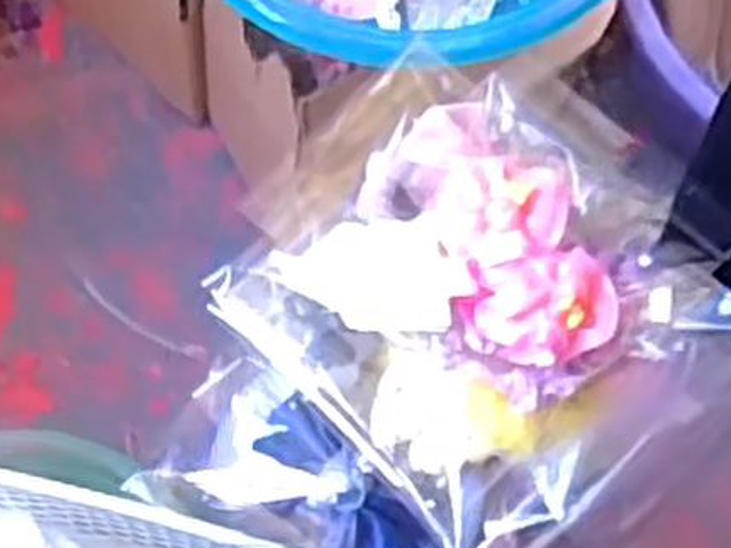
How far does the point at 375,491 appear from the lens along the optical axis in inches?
18.41

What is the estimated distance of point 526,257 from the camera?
0.444 meters

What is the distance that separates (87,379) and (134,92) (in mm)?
189

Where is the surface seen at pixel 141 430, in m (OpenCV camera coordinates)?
(-0.133, 0.093, 0.720)

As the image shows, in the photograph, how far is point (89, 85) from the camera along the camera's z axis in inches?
31.06

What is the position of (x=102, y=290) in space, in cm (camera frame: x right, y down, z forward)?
(-16.1, 1.0, 74.3)

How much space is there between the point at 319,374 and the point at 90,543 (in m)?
0.190

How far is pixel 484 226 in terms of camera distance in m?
0.447

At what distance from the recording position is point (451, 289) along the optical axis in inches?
17.66

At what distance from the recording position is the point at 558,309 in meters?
0.436

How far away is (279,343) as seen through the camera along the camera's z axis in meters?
0.491

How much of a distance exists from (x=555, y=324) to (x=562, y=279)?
0.019m

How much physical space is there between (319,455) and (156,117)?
1.200ft

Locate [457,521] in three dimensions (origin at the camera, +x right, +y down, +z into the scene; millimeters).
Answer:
(34, 95, 477)

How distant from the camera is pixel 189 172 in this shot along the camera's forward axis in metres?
0.770

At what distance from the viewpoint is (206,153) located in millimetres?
772
